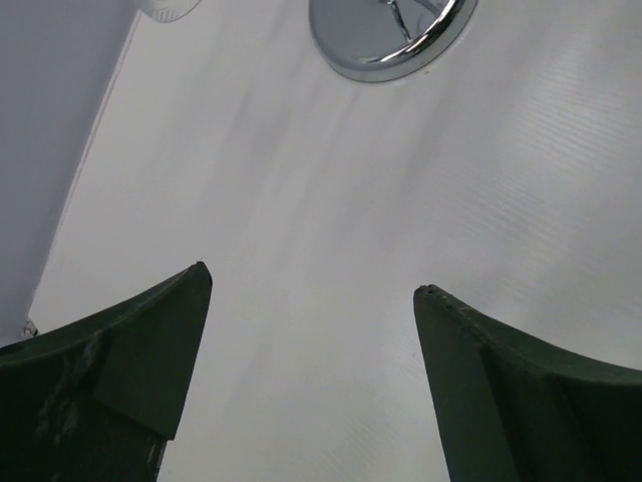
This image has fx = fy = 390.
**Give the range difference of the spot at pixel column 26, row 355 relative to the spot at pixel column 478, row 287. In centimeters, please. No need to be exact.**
Close to -21 centimeters.

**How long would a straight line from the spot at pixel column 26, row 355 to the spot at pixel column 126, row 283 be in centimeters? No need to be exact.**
Best guess: 44 centimeters.

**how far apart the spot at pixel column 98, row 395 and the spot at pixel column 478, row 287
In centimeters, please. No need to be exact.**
25 centimeters

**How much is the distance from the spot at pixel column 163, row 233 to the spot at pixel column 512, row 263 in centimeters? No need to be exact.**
It's about 36 centimeters.

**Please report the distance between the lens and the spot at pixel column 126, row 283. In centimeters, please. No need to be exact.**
48 centimeters from the camera.

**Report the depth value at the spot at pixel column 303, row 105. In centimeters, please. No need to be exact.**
Maybe 37 centimeters.

